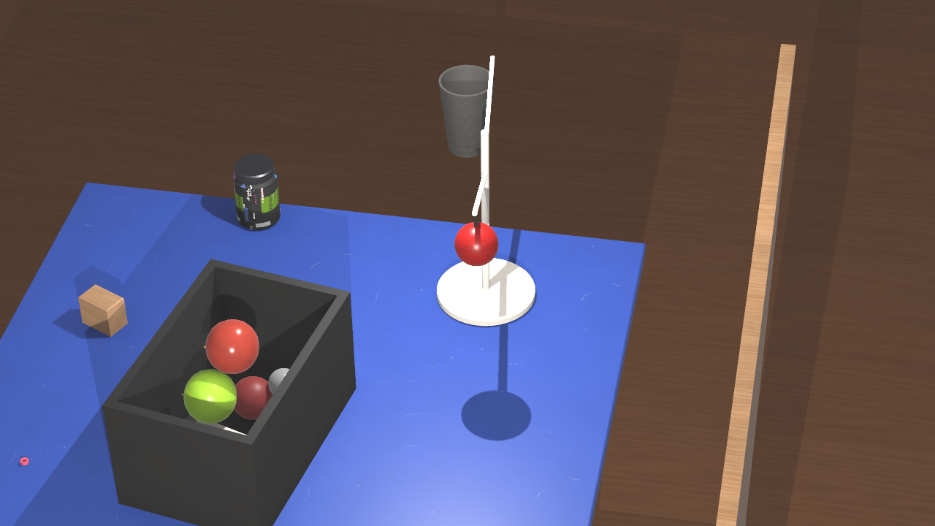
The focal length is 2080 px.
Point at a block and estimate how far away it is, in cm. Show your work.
Pixel: (103, 310)
Edge pixels: (78, 298), (127, 322)
Size in the image = √((127 − 78)² + (322 − 298)²) = 55 px
True size ≈ 7.5 cm
Depth = focal length × true size / size in the image = 2080 × 7.5 / 55 = 283.6 cm
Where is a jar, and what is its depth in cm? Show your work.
Pixel: (256, 191)
Edge pixels: (253, 153), (259, 229)
Size in the image = √((259 − 253)² + (229 − 153)²) = 76 px
True size ≈ 11.2 cm
Depth = focal length × true size / size in the image = 2080 × 11.2 / 76 = 306.5 cm
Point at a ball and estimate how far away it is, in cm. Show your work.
Pixel: (476, 244)
Edge pixels: (454, 244), (498, 244)
Size in the image = 498 − 454 = 44 px
True size ≈ 5.6 cm
Depth = focal length × true size / size in the image = 2080 × 5.6 / 44 = 264.7 cm
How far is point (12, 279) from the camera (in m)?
4.44
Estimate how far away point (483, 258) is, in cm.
264.6
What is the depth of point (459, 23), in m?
5.19
